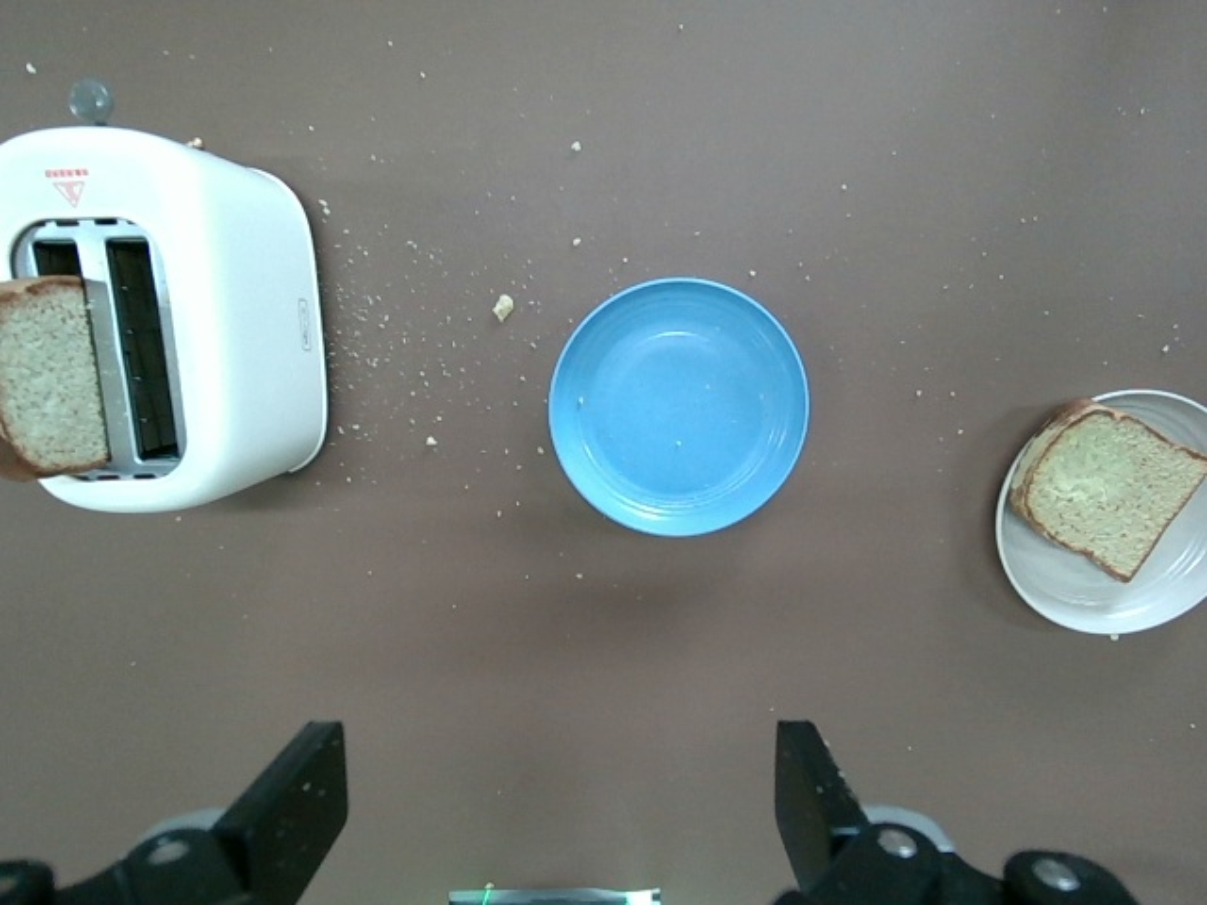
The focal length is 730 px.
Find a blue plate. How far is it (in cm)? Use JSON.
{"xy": [681, 406], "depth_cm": 57.4}
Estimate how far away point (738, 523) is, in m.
0.597
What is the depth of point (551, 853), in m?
0.659
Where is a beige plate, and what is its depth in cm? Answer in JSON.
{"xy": [1057, 575], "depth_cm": 59.0}
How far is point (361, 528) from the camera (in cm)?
60.5
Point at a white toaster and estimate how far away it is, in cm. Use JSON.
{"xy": [246, 319], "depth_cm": 45.1}
